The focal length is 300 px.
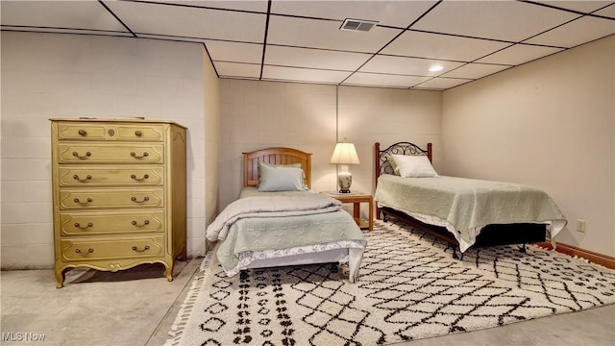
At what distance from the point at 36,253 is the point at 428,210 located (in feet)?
12.6

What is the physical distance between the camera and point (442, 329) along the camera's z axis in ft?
5.76

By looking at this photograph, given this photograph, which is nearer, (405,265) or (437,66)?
(405,265)

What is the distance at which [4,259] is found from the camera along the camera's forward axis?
269cm

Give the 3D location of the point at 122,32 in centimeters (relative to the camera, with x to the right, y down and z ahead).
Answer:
(-167, -127, 269)

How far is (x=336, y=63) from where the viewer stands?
11.7 ft

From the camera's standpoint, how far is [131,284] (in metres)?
2.40

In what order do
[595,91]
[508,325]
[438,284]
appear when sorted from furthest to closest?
1. [595,91]
2. [438,284]
3. [508,325]

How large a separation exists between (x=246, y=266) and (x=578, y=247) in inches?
130

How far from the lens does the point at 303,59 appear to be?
134 inches

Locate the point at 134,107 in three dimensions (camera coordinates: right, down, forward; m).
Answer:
(-1.65, -0.62, 2.84)

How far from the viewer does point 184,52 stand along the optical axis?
291cm

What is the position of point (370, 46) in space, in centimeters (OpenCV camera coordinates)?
(63, -127, 301)

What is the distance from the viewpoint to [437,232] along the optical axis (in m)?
3.20

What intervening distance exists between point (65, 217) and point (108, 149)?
0.60m

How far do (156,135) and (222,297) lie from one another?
1344 millimetres

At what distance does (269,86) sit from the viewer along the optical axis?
14.4 ft

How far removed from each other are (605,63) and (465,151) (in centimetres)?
193

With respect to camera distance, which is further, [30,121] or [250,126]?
[250,126]

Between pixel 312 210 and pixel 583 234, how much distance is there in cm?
279

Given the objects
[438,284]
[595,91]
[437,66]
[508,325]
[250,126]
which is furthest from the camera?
[250,126]

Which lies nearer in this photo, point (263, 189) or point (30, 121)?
point (30, 121)

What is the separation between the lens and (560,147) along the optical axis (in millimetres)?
3186
